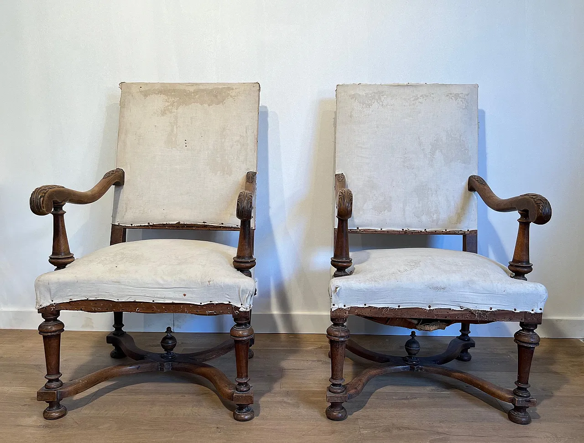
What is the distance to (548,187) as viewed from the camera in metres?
2.11

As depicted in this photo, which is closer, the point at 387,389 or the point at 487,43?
the point at 387,389

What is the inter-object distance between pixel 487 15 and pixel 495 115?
0.45 meters

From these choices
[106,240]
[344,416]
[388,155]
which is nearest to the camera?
[344,416]

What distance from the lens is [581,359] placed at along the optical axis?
1887 mm

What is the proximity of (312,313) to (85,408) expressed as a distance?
41.4 inches

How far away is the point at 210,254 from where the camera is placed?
1.45m

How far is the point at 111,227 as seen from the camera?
2.06m

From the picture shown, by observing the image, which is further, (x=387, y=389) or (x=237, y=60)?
(x=237, y=60)

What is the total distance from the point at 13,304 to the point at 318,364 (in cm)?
152

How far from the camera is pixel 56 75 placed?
6.82ft

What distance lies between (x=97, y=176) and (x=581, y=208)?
2.28 m

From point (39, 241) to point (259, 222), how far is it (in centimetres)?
106

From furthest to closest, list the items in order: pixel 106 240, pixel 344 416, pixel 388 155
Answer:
pixel 106 240
pixel 388 155
pixel 344 416

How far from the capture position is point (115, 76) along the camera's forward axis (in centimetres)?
208

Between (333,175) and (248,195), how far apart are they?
828mm

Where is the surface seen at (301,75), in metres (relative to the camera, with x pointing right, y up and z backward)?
(0.04, 0.67, -2.06)

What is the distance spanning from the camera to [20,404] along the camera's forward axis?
146 cm

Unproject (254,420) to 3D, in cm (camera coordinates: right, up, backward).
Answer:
(-11, -61, -139)

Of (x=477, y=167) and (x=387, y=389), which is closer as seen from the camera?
(x=387, y=389)

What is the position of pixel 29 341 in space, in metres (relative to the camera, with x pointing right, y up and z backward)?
(-1.18, -0.54, -2.01)

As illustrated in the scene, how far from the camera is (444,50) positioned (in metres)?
2.04

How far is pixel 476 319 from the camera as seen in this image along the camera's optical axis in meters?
1.35
